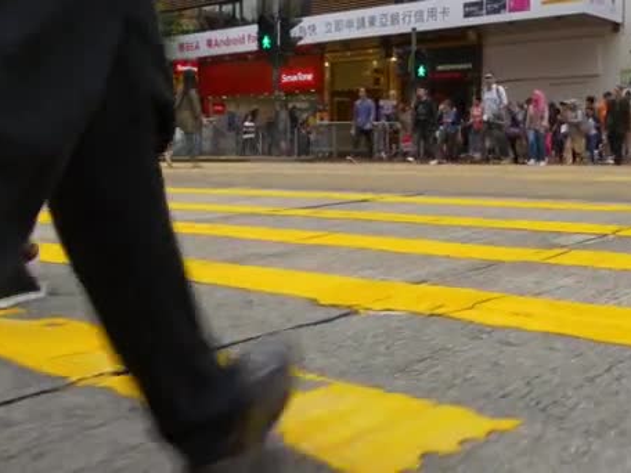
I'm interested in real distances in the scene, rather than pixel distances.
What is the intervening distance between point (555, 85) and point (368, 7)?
19.5 ft

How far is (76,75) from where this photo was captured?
1.18 meters

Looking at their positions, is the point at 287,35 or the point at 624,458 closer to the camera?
the point at 624,458

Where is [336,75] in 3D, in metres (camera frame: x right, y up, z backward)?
(0.68, 5.07, -28.64)

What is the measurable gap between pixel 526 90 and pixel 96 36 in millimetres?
23490

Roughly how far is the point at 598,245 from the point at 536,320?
1861 millimetres

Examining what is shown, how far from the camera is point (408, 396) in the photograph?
2.48m

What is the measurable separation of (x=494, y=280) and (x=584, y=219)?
7.62 feet

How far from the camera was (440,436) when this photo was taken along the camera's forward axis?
2164 mm

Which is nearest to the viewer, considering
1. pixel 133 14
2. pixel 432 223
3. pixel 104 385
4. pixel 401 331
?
pixel 133 14

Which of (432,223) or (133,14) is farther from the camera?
(432,223)

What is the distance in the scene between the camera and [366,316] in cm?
343

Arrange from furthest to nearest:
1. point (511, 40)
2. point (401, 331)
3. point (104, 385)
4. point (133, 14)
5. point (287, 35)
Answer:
point (511, 40), point (287, 35), point (401, 331), point (104, 385), point (133, 14)

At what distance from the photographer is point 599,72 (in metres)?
22.4

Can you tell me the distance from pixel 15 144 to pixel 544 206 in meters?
6.31

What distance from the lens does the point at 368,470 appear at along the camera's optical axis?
1.98 m

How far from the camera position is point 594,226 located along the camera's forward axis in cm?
571

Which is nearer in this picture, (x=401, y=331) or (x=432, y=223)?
(x=401, y=331)

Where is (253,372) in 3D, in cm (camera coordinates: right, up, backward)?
(-11, -24, -160)

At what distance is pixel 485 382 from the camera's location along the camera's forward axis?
257cm

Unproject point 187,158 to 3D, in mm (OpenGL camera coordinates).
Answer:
(-3129, 1914, -22417)

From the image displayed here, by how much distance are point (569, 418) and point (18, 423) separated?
1.39 m

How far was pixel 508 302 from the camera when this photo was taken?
3.56 metres
